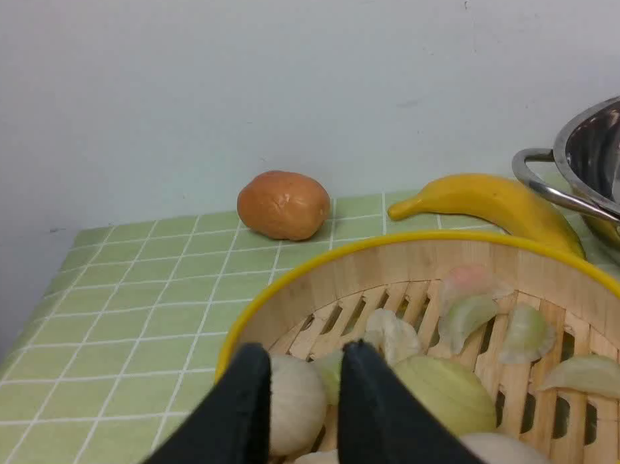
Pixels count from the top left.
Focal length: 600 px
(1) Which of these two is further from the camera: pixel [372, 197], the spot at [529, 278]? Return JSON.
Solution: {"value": "pixel [372, 197]"}
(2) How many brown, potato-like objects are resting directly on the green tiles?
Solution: Only one.
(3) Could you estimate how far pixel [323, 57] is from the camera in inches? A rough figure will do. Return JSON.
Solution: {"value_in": 21}
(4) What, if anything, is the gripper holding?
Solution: The gripper does not appear to be holding anything.
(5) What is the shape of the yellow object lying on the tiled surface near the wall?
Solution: It is elongated and gently curved.
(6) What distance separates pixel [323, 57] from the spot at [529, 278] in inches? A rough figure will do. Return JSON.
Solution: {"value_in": 10}
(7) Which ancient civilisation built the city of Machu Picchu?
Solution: Machu Picchu was built by the Inca civilisation.
